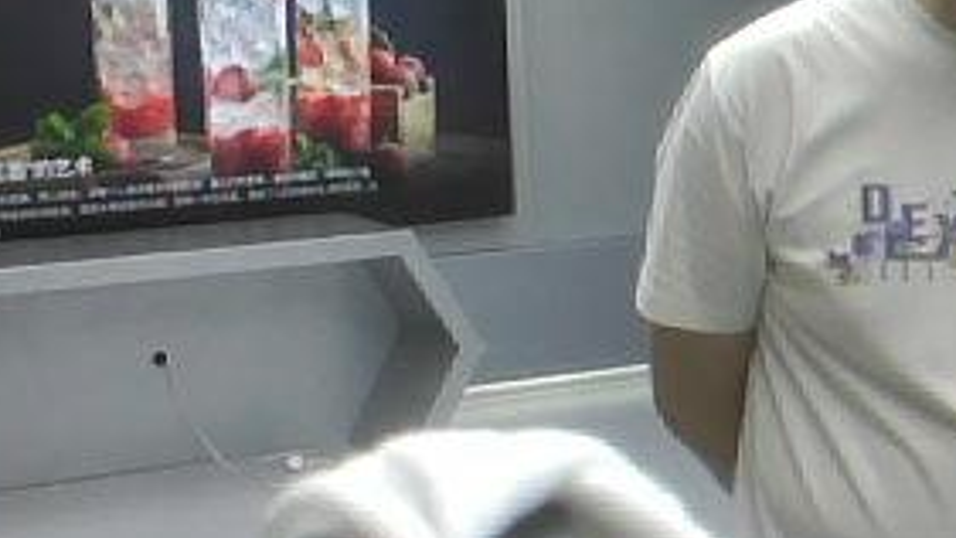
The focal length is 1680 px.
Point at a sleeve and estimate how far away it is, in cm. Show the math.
Position in the image: (702, 284)
Opposite edges: (693, 327), (727, 112)
Size in the image = √((727 − 693)² + (327 − 112)²) = 218 px
Physical size ≈ 16.5 cm
Distance from the camera = focal length × physical size ÷ size in the image = 1680 × 16.5 ÷ 218 = 127.2 cm
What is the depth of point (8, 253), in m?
4.487
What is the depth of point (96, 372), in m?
4.683
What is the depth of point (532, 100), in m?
5.039
